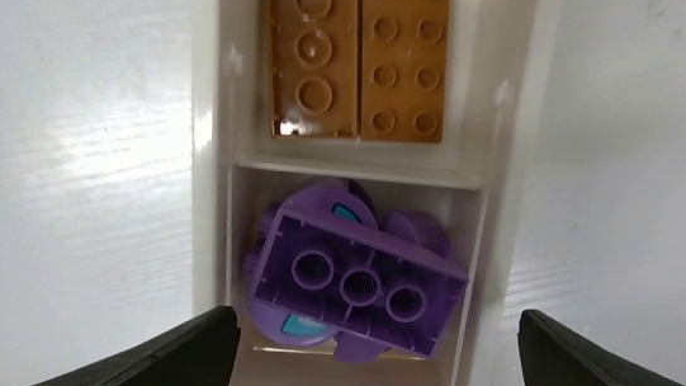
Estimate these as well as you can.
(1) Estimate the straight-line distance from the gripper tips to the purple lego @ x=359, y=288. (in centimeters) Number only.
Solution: 1.7
